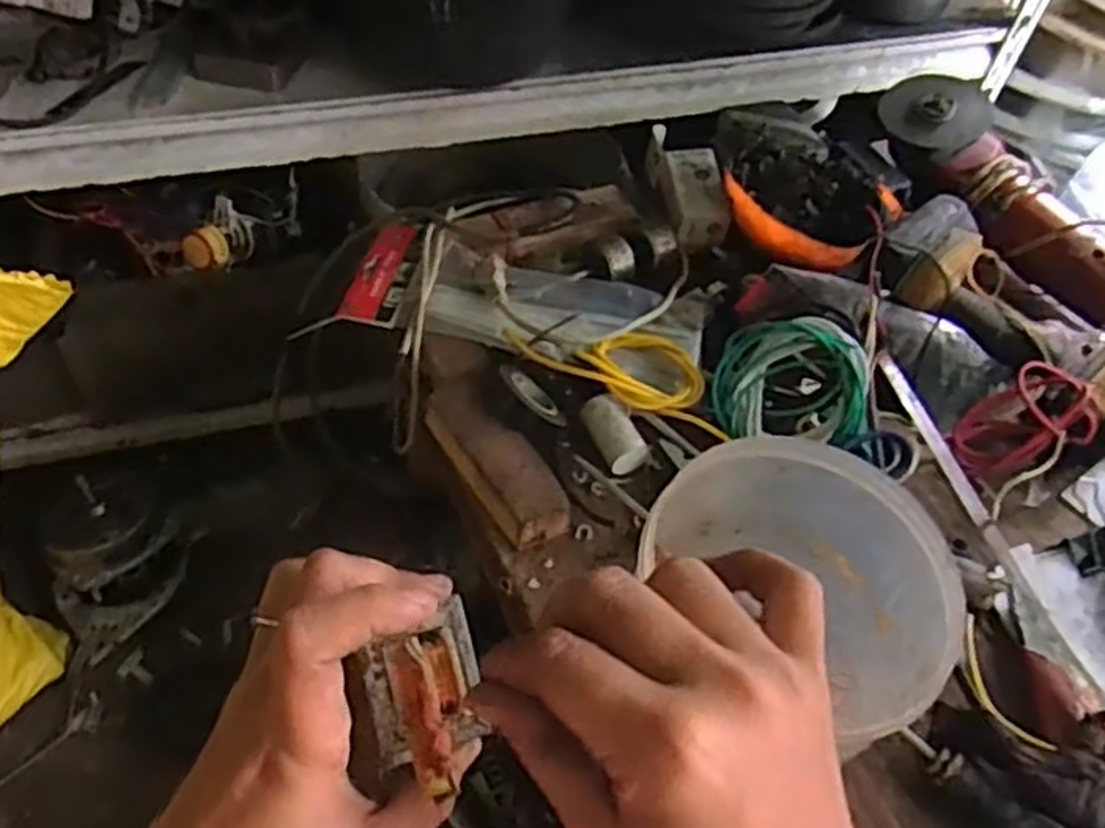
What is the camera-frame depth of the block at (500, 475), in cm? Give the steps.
Edges: (440, 388), (555, 538)
Physical size across the line of sight: about 12.9 cm
Size in the image = sqrt((555 - 440)^2 + (538 - 388)^2) = 189 px
Focal length: about 870 px
Depth = focal length * physical size / size in the image = 870 * 12.9 / 189 = 59.4 cm
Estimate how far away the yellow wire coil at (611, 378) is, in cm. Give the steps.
Edges: (507, 332), (729, 439)
Physical size across the line of sight: about 17.7 cm
Size in the image = sqrt((729 - 507)^2 + (439 - 332)^2) = 246 px
Depth = focal length * physical size / size in the image = 870 * 17.7 / 246 = 62.6 cm
